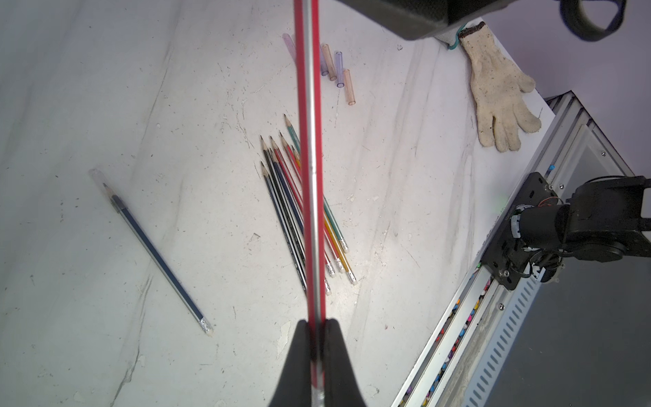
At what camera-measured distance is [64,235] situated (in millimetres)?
227

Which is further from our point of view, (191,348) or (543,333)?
(543,333)

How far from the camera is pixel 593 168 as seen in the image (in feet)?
1.593

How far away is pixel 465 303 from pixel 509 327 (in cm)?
9.0

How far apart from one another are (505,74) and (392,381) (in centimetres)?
51.4

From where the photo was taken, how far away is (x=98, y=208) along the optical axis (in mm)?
237

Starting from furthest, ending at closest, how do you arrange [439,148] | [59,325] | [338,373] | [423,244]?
1. [439,148]
2. [423,244]
3. [59,325]
4. [338,373]

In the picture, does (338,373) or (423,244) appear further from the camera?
(423,244)

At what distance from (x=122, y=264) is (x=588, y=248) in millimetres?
534

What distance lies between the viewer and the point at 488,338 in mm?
366

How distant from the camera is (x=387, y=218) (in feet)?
1.103

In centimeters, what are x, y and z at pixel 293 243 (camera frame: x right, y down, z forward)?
(-4.0, 4.7, 29.2)

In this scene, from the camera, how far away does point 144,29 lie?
26.8 centimetres

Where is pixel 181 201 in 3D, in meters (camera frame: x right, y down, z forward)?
(-0.164, -0.002, 0.261)

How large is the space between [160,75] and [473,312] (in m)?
0.529

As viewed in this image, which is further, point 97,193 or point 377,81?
point 377,81

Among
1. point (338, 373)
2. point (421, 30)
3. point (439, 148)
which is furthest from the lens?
point (439, 148)

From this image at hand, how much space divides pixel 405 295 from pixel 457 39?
40.7 cm

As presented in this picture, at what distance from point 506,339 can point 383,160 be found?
13.03 inches

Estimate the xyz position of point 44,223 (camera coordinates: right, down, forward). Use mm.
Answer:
(-278, 18, 223)

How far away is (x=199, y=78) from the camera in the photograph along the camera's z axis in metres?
0.280

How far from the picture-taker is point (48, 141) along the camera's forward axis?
23.0 centimetres

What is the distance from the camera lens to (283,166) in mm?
294
